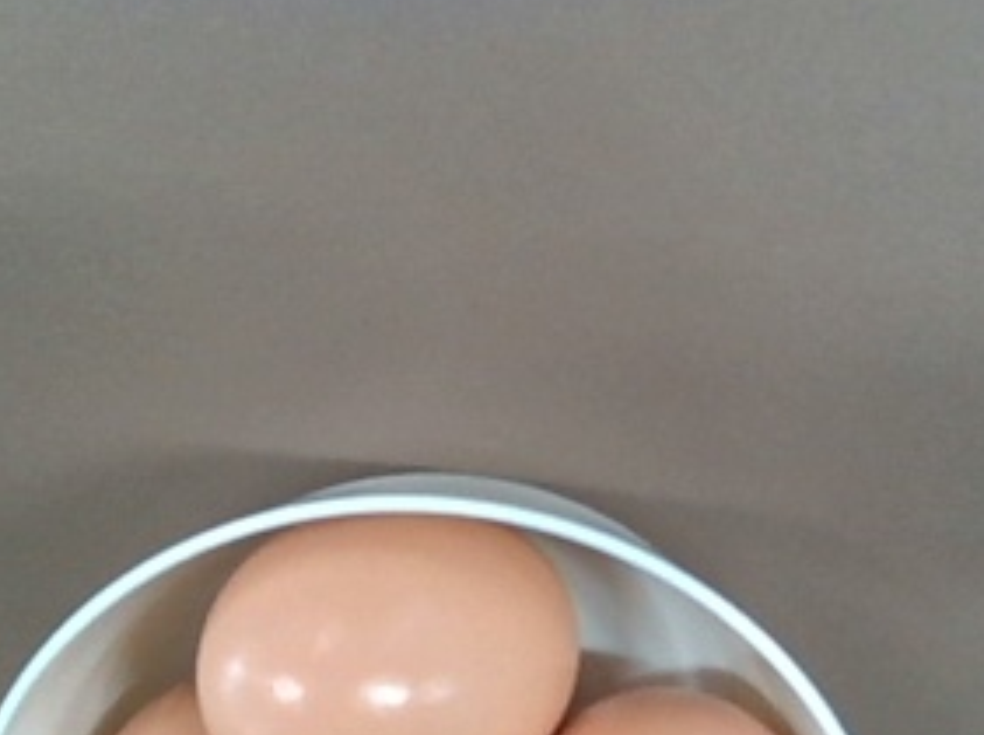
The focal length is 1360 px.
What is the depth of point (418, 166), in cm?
18.3
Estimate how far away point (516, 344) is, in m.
0.192
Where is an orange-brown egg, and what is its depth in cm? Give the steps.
Location: (383, 666)
Opposite edges: (197, 672), (572, 672)
Size in pixels = 572 - 197 = 375 px
Actual size ~ 4.8 cm
Distance = focal length * actual size / size in pixels = 1360 * 4.8 / 375 = 17.4 cm
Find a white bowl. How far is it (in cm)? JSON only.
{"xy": [656, 621], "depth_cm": 19.7}
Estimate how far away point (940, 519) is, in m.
0.199
